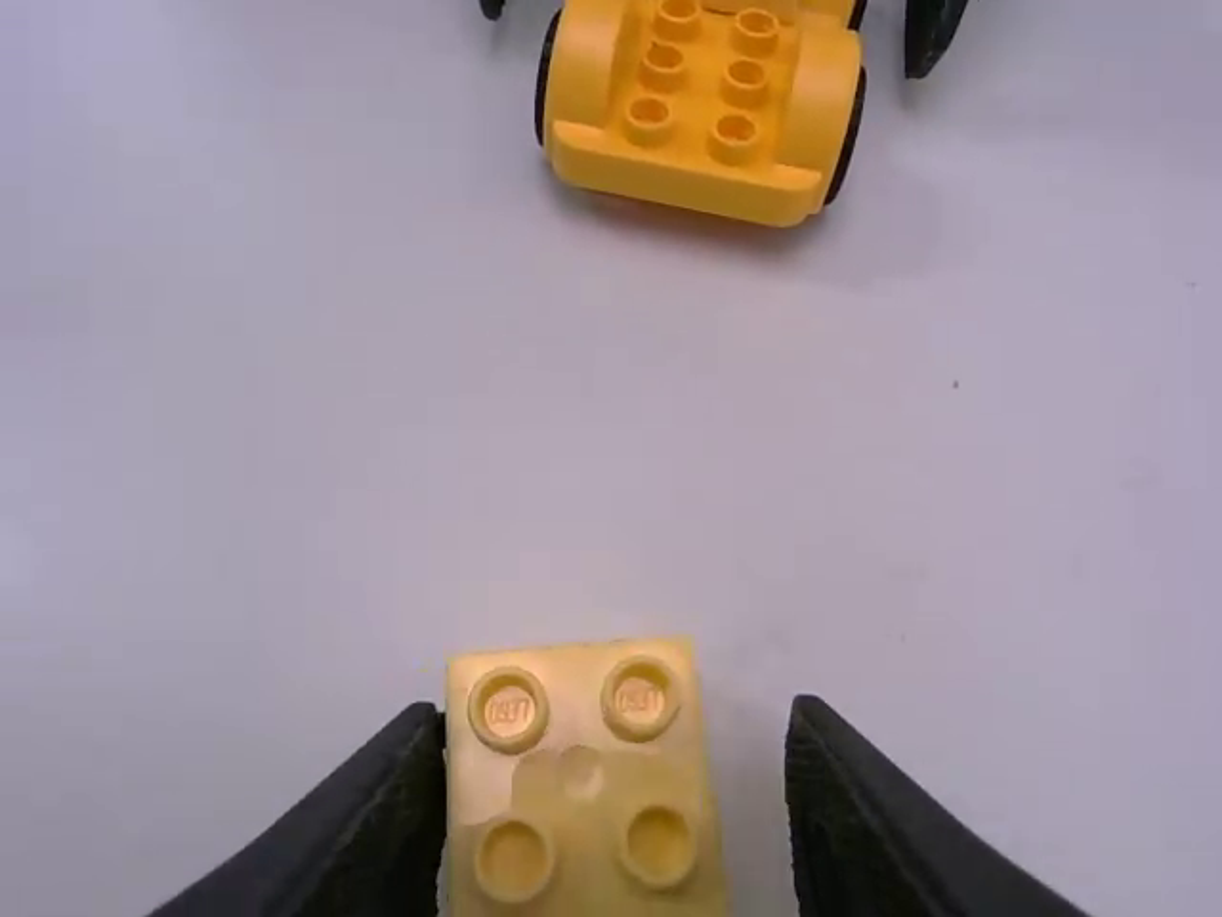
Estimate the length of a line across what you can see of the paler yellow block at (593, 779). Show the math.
True size ≈ 3.0 cm
Endpoints: (449, 782), (709, 777)
Size in the image = √((709 - 449)² + (782 - 777)²) = 260 px
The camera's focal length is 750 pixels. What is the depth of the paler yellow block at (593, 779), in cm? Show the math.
Depth = focal length · true size / size in the image = 750 · 3.0 / 260 = 8.7 cm
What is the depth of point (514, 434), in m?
0.131
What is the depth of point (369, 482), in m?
0.125
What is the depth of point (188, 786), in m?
0.103
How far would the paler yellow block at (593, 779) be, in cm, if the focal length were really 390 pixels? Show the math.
Depth = focal length · true size / size in the image = 390 · 3.0 / 260 = 4.5 cm
